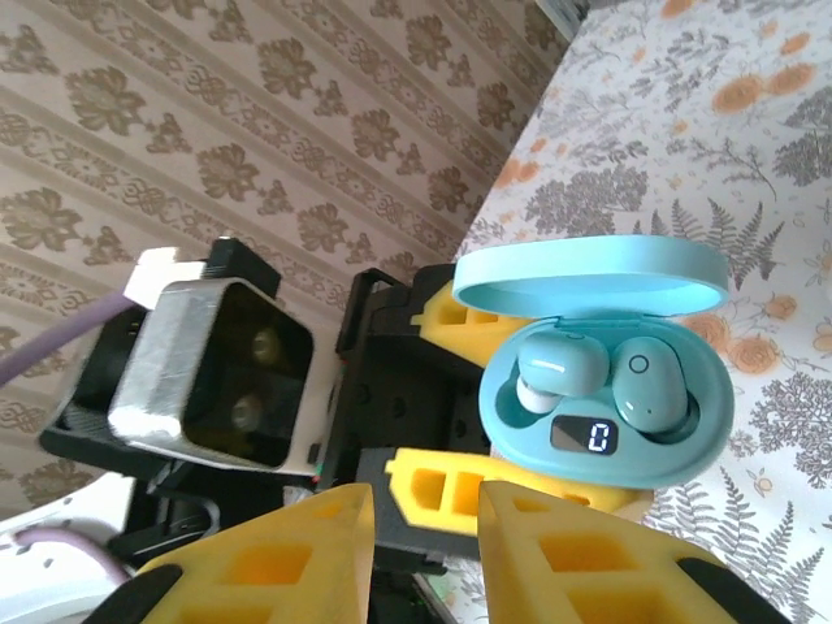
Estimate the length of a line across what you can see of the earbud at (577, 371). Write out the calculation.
True size ≈ 2.0 cm
Edges: (519, 371), (609, 371)
Size in pixels = 609 − 519 = 90 px
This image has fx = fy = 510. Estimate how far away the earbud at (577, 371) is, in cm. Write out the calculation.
Distance from the camera = focal length × true size / size in pixels = 510 × 2.0 / 90 = 11.3 cm
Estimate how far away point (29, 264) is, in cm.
52.9
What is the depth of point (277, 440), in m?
0.149
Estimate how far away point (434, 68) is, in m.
0.685
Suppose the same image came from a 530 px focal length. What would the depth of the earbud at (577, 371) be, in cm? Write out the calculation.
Distance from the camera = focal length × true size / size in pixels = 530 × 2.0 / 90 = 11.8 cm
